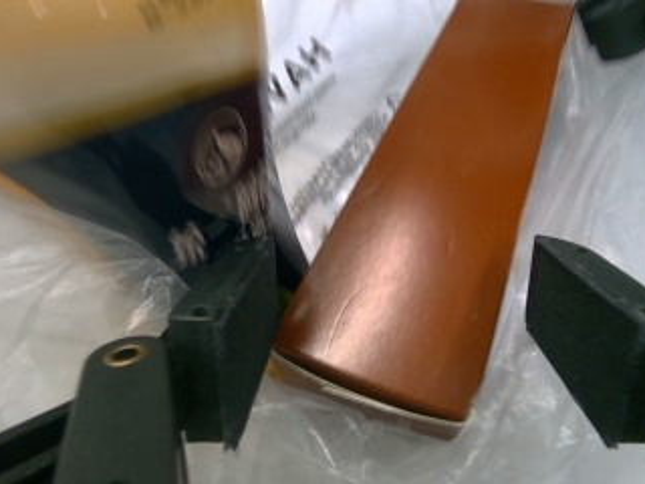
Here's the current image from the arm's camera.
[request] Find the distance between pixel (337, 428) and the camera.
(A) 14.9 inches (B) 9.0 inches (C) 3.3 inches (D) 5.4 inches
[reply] (D) 5.4 inches
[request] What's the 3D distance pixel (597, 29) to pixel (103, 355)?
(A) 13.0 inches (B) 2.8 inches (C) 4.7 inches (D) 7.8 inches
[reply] (D) 7.8 inches
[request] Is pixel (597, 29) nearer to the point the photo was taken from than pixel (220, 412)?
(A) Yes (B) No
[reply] (B) No
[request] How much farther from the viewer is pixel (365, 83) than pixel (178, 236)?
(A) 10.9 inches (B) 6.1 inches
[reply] (B) 6.1 inches
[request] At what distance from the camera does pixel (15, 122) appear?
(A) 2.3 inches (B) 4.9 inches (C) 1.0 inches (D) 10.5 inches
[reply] (A) 2.3 inches
